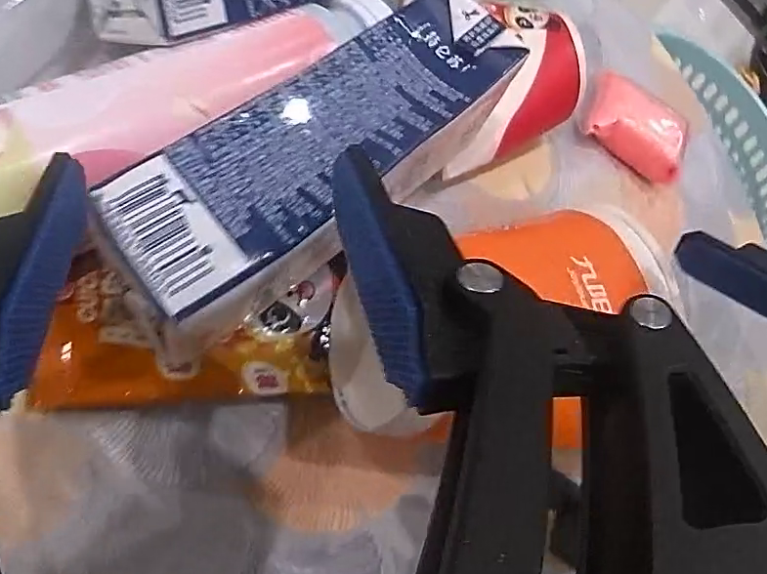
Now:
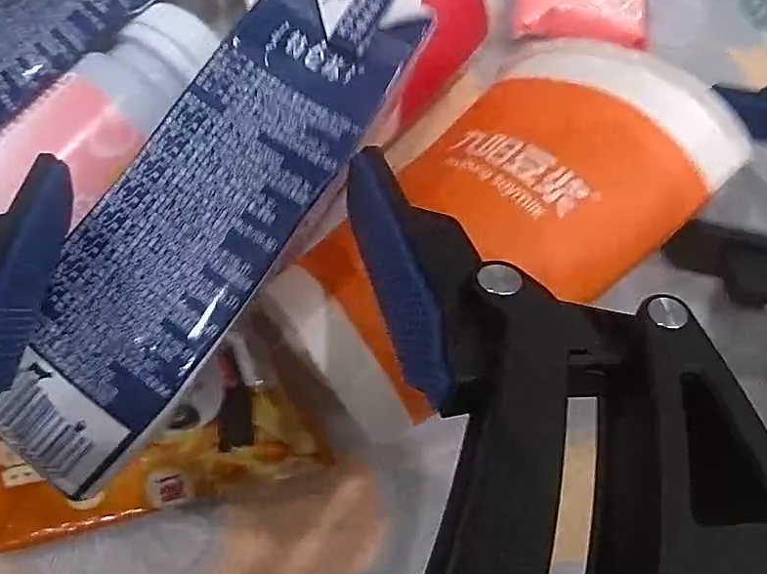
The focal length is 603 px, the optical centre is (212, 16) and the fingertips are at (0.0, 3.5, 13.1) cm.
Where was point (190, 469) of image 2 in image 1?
[283, 367]
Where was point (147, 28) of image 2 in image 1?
[357, 3]
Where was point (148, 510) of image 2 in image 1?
[241, 392]
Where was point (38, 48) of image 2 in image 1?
out of view
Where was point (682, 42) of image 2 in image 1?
[698, 191]
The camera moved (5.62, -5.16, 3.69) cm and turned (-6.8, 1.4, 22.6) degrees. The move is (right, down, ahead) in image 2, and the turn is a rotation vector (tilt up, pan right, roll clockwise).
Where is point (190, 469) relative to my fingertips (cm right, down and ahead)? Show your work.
Same point in image 1: (283, 367)
Lens distortion: too large to triangulate
Depth by eye ≈ 12.5 cm
Right of the camera ≈ -0.6 cm
Down from the camera ≈ 11.9 cm
Offset = (right, down, depth) - fingertips = (-0.6, 11.9, 12.5) - (0.0, 3.5, 13.1) = (-0.6, 8.4, -0.6) cm
Between the fingers? no
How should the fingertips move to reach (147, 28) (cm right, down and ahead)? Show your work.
Same point in image 1: (357, 3)
Lens distortion: small
Corrected for the turn = (357, 3) rotated by (6.8, -1.4, -22.6) degrees = (314, -120)
Parallax in x = 314 - 147 = 167 px
Pixels from centre = 314 - 212 = 102 px
Depth = (focal length · move right - pixels from centre · move ahead) / parallax = (603 · 5.62 - 102 · 3.69) / 167 = (3388.86 - 376.38) / 167 = 3012.48 / 167 = 18.0 cm
Right of the camera = (x - centre x) · depth / focal length = (147 - 212) · 18.0 / 603 = -1.9 cm
Down from the camera = (y - centre y) · depth / focal length = (28 - 16) · 18.0 / 603 = 0.4 cm
Offset = (right, down, depth) - fingertips = (-1.9, 0.4, 18.0) - (0.0, 3.5, 13.1) = (-1.9, -3.1, 4.9) cm
Between the fingers? no
